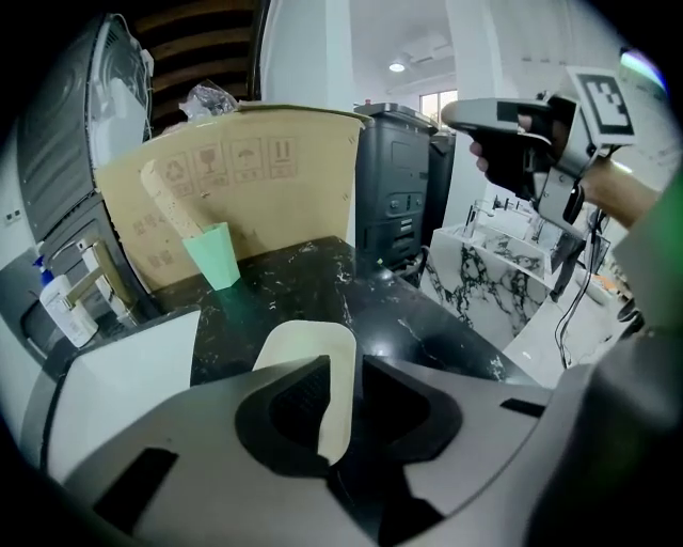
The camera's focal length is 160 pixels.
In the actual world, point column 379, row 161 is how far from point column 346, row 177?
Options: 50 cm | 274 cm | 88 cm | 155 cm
50 cm
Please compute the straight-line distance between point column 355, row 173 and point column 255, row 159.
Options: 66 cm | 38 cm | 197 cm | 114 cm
66 cm
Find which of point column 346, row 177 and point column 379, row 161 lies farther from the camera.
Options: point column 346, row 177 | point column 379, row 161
point column 379, row 161
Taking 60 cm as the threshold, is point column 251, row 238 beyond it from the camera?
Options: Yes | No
No
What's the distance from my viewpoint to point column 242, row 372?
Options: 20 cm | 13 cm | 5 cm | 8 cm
13 cm
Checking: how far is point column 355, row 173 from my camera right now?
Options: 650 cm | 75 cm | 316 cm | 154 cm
75 cm
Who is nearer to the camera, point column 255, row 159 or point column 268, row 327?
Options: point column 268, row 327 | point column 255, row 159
point column 268, row 327
